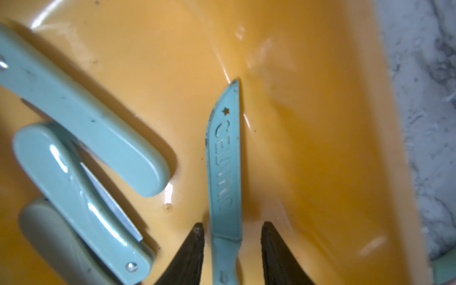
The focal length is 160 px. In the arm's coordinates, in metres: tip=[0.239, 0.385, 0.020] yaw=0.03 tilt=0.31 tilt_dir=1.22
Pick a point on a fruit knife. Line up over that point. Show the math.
Fruit knife: pixel (223, 160)
Going straight down, the gripper lands at: (230, 232)
Gap right in the image: about -0.004 m
Gap up in the image: about 0.042 m
Image right, in the arm's axes = (cos(yaw), sin(yaw)) = (cos(0.03), sin(0.03)) = (1.000, 0.030)
Image up, in the arm's axes = (-sin(yaw), cos(yaw)) = (-0.030, 1.000)
Move = gap right * image right + gap up * image up = -0.004 * (1.000, 0.030) + 0.042 * (-0.030, 1.000) = (-0.005, 0.042) m
Target = tip + move = (0.239, 0.385) + (-0.005, 0.042) = (0.234, 0.427) m
Length of the move = sqrt((-0.005)^2 + 0.042^2) = 0.042 m
Lined up to begin with (within 0.02 m)? 0.042 >= 0.02, so no
